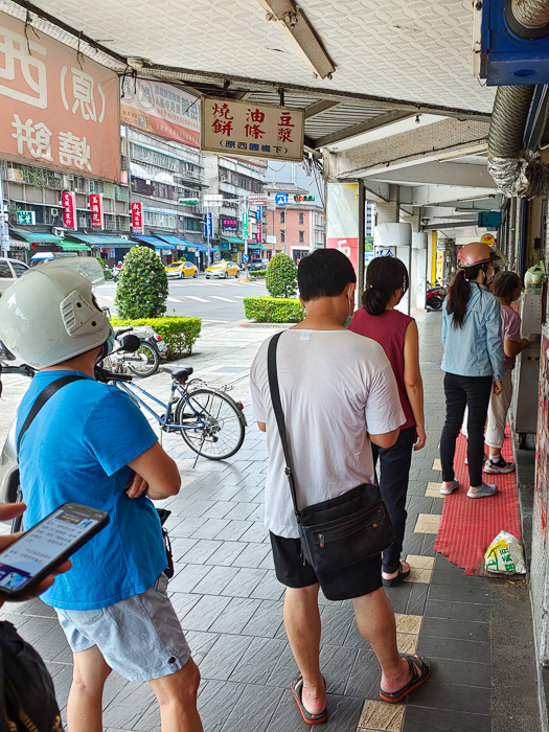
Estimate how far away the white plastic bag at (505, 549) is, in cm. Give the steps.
Endpoints: (504, 530), (504, 574)
True size ≈ 25.6 cm
Apparent size = 574 - 530 = 44 px
Focal length ≈ 600 px
Distance from the camera = focal length * true size / apparent size = 600 * 25.6 / 44 = 349.1 cm
